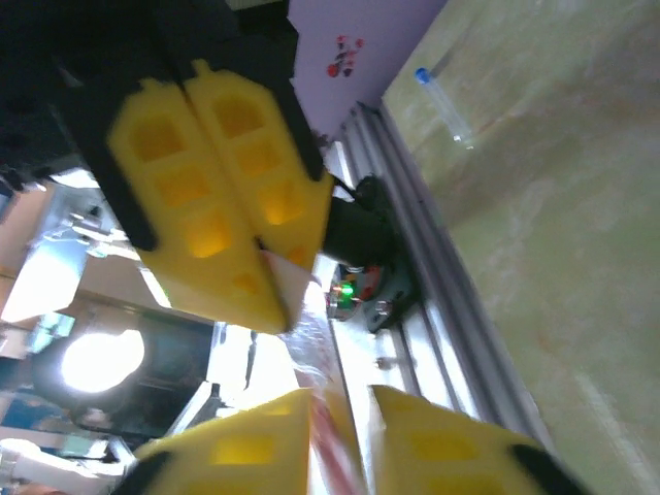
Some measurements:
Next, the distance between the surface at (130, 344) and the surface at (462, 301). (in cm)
95.9
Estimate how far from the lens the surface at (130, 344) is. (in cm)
101.6
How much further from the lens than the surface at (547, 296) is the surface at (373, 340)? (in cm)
14.5
